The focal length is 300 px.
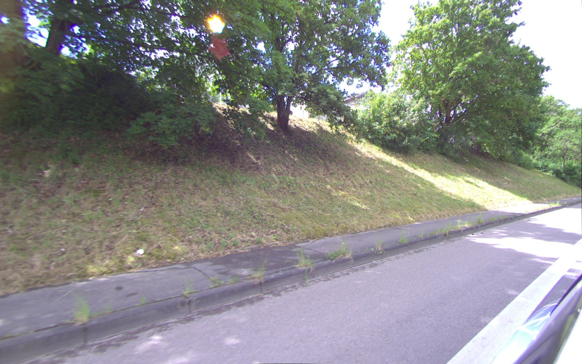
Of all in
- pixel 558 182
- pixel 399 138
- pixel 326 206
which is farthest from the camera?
pixel 558 182

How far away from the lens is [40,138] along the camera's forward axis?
7.26 m

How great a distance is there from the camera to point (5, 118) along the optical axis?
24.2 ft

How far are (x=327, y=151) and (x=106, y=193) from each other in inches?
415

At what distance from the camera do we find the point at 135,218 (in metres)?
5.61

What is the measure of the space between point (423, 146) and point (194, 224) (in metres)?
22.1

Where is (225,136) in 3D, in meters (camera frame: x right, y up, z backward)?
(-2.48, 1.62, -12.04)

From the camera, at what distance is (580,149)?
35495 mm

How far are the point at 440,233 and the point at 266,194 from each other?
4.70m

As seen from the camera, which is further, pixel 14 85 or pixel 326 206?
pixel 326 206

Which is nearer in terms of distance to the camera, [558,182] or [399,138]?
[399,138]

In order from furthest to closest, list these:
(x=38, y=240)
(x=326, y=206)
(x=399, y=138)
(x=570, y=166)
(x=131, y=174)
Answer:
(x=570, y=166)
(x=399, y=138)
(x=326, y=206)
(x=131, y=174)
(x=38, y=240)

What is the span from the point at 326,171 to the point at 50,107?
928 centimetres

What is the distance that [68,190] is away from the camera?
5992 millimetres

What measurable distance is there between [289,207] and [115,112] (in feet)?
21.3

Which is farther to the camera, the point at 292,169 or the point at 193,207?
the point at 292,169

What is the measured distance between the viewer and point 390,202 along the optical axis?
35.6 ft

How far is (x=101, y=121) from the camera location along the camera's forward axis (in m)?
9.00

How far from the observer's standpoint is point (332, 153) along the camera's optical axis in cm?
1502

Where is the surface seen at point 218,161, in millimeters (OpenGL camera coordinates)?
(-2205, 536, -9672)

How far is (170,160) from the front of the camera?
8617 mm

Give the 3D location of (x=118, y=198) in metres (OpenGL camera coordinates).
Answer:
(-3.43, -0.40, -6.14)

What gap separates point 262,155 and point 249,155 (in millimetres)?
656
